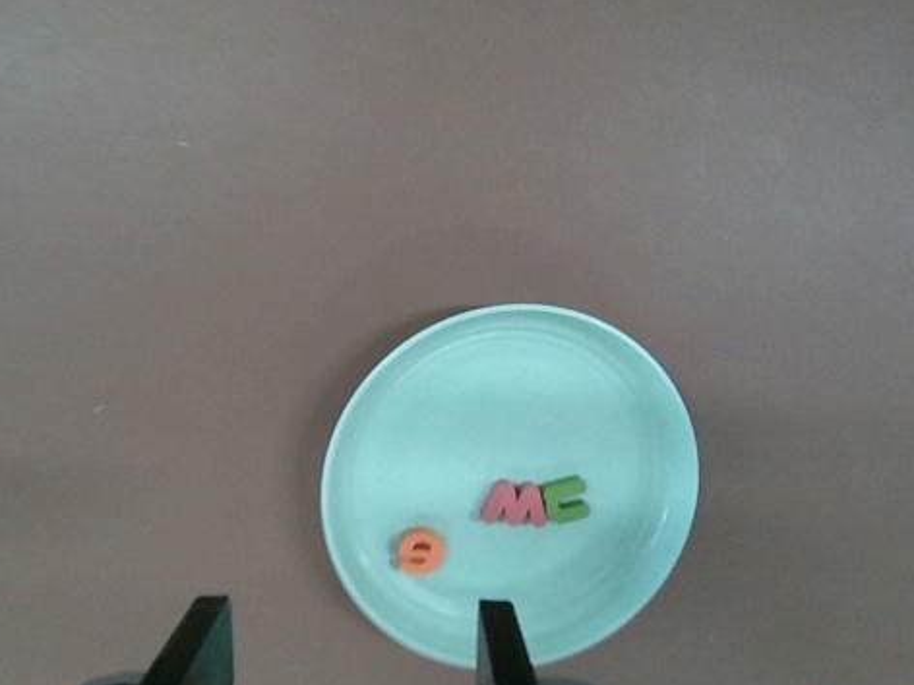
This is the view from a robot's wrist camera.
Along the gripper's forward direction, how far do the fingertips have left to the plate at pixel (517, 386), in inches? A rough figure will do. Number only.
9
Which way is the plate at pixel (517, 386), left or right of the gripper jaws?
right
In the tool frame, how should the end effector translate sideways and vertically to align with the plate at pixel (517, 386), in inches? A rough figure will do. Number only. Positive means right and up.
[3, 1]
